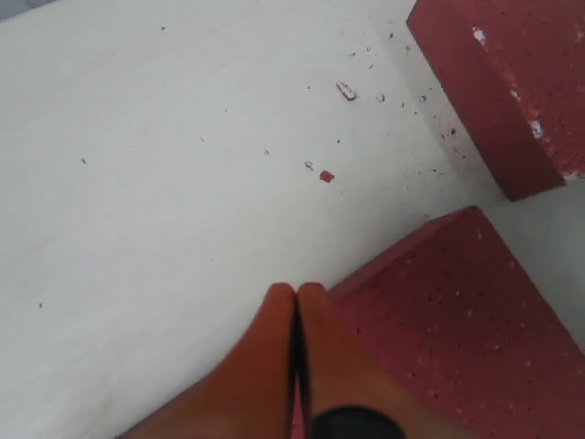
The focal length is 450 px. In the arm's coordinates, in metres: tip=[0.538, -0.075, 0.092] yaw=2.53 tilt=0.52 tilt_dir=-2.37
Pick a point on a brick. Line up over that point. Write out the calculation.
Brick: pixel (506, 59)
Where the gripper would land: (269, 295)
Gap right in the image ≈ 0.103 m
Gap up in the image ≈ 0.109 m
Image right, in the arm's axes = (cos(yaw), sin(yaw)) = (cos(2.53), sin(2.53)) = (-0.819, 0.574)
Image up, in the arm's axes = (-sin(yaw), cos(yaw)) = (-0.574, -0.819)
Move = gap right × image right + gap up × image up = 0.103 × (-0.819, 0.574) + 0.109 × (-0.574, -0.819) = (-0.147, -0.030) m
New position = tip + move = (0.538, -0.075) + (-0.147, -0.030) = (0.391, -0.105) m
Distance to move = √((-0.147)² + (-0.030)²) = 0.150 m
Lined up already (within 0.02 m)? 0.150 ≥ 0.02, so no
